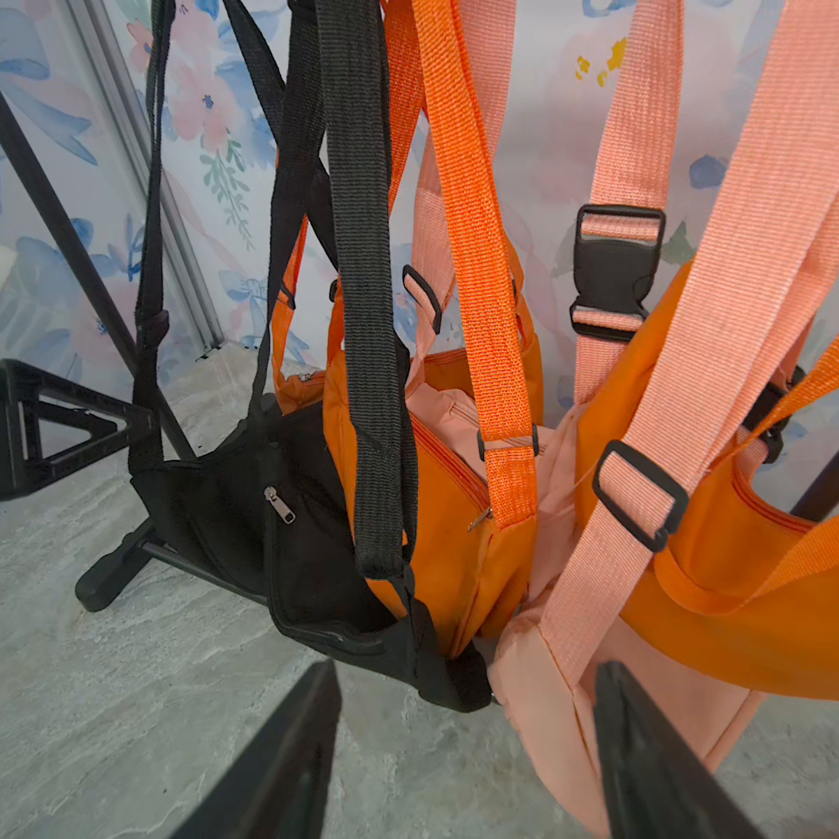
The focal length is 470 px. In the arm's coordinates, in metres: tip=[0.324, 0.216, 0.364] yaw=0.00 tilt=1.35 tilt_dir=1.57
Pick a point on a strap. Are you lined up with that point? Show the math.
Strap: pixel (449, 97)
Spot straight below the gripper: below the picture
Error right in the picture ≈ -0.013 m
Error up in the picture ≈ 0.179 m
Picture right, in the arm's axes = (cos(yaw), sin(yaw)) = (cos(0.00), sin(0.00)) = (1.000, 0.000)
Picture up, in the arm's axes = (-sin(yaw), cos(yaw)) = (0.000, 1.000)
Move = error right * picture right + error up * picture up = -0.013 * (1.000, 0.000) + 0.179 * (0.000, 1.000) = (-0.013, 0.179) m
Target = tip + move = (0.324, 0.216) + (-0.013, 0.179) = (0.311, 0.395) m
Length of the move = sqrt((-0.013)^2 + 0.179^2) = 0.179 m
Lined up (within 0.02 m)? 0.179 >= 0.02, so no
